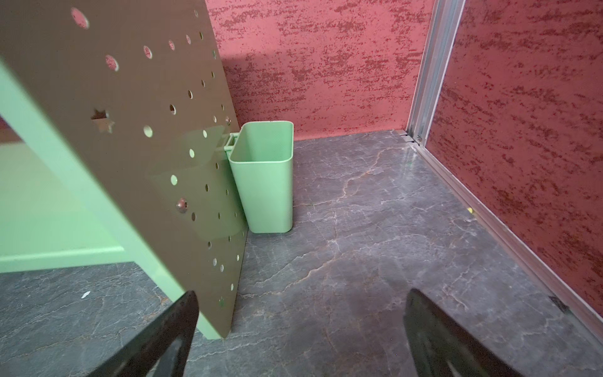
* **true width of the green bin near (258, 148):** 5.7 cm
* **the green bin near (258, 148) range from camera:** 27.4 cm
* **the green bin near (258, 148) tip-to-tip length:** 12.7 cm
